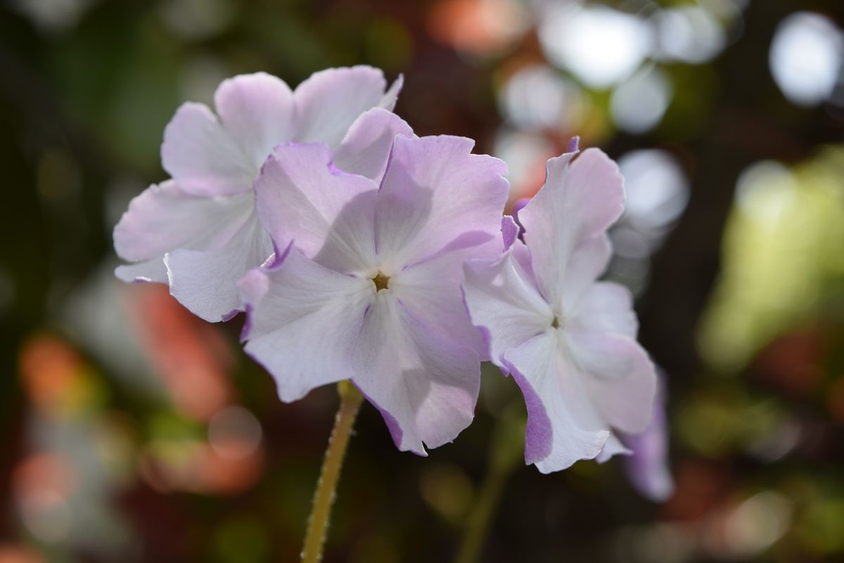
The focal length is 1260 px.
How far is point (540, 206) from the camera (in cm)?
15.8
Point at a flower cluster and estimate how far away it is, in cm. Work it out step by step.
Pixel: (397, 261)
Edges: (164, 160), (654, 379)
Size in pixels = sqrt((654 - 164)^2 + (379 - 160)^2) = 537 px
Physical size ≈ 6.4 cm
Distance = focal length * physical size / size in pixels = 1260 * 6.4 / 537 = 15.0 cm
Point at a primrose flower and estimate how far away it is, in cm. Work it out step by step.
Pixel: (565, 317)
Edges: (552, 160), (577, 458)
Size in pixels = sqrt((577 - 552)^2 + (458 - 160)^2) = 299 px
Physical size ≈ 4.0 cm
Distance = focal length * physical size / size in pixels = 1260 * 4.0 / 299 = 16.9 cm
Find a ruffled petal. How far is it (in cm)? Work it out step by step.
Pixel: (414, 377)
Edges: (372, 305), (453, 438)
Size in pixels = sqrt((453 - 372)^2 + (438 - 305)^2) = 156 px
Physical size ≈ 1.8 cm
Distance = focal length * physical size / size in pixels = 1260 * 1.8 / 156 = 14.5 cm
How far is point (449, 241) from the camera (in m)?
0.15
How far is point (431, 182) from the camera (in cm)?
14.8
